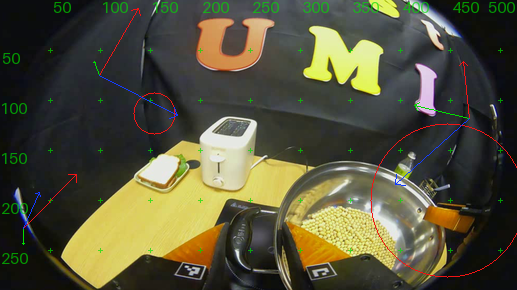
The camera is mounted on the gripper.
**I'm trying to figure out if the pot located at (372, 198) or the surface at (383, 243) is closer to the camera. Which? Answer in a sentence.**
That's the surface at (383, 243).

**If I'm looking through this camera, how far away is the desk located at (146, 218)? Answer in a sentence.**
The desk located at (146, 218) sits about 267 mm away.

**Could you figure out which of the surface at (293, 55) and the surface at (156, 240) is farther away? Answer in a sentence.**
The more distant is the surface at (293, 55).

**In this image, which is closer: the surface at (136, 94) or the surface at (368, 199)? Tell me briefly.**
Closer: the surface at (368, 199)

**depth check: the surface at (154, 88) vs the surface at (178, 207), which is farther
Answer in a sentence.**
The surface at (154, 88) lies farther out.

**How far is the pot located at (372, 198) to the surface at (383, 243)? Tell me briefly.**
Roughly 94 mm.

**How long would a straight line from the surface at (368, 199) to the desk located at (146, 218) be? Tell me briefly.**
~435 mm

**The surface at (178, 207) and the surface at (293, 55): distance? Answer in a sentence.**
They're about 648 mm apart.

